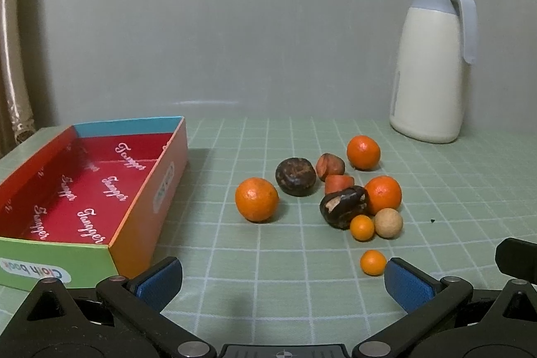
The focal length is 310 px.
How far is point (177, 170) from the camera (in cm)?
32.0
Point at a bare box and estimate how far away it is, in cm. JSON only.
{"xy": [78, 197], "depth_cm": 28.9}
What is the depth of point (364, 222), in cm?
24.7
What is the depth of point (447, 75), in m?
0.388
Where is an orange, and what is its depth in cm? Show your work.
Pixel: (256, 199)
Edge pixels: (240, 183), (272, 215)
Apparent size = √((272 − 240)² + (215 − 183)²) = 45 px
Actual size ≈ 3.9 cm
Depth = focal length × actual size ÷ apparent size = 310 × 3.9 ÷ 45 = 26.9 cm
